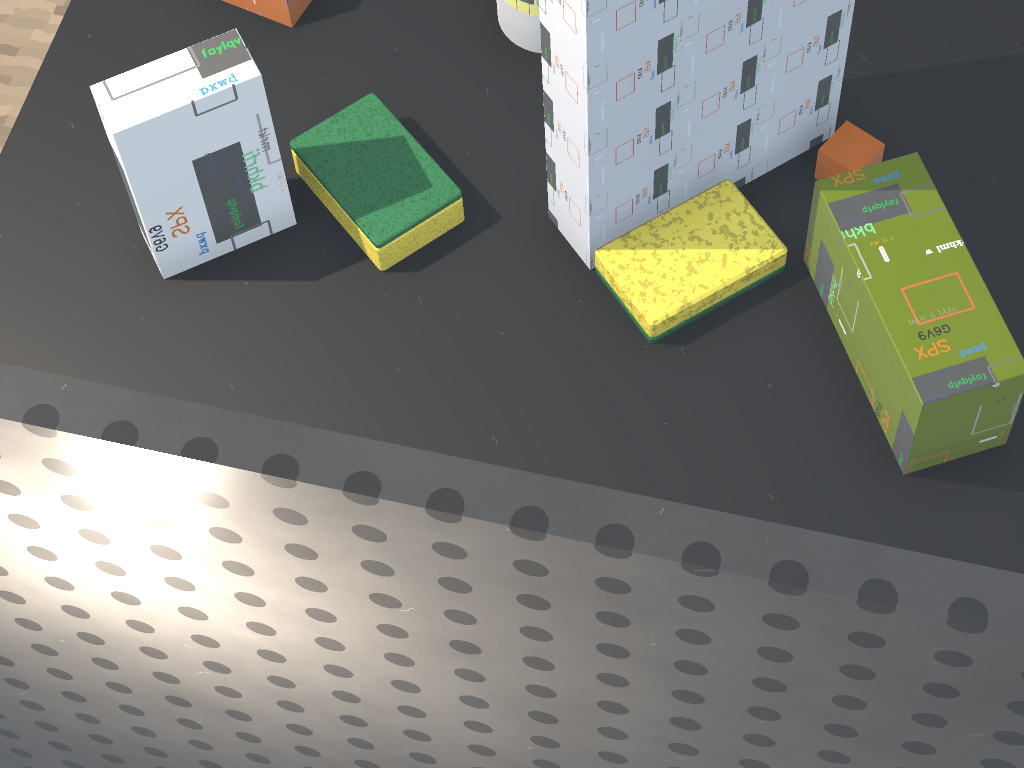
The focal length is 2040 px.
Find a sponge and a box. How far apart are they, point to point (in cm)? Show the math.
Sponge: at (690, 260), depth: about 132.4 cm
Box: at (913, 313), depth: about 122.0 cm
Difference in the image plane: about 13.0 cm
Depth difference = 132.4 - 122.0 = 10.4 cm
Straight-line distance = sqrt(difference in the image plane^2 + depth difference^2) = sqrt(13.0^2 + 10.4^2) = 16.6 cm
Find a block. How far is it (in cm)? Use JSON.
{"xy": [847, 152], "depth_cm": 135.3}
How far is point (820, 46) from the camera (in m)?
1.296
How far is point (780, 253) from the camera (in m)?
1.325
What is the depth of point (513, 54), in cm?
144.6
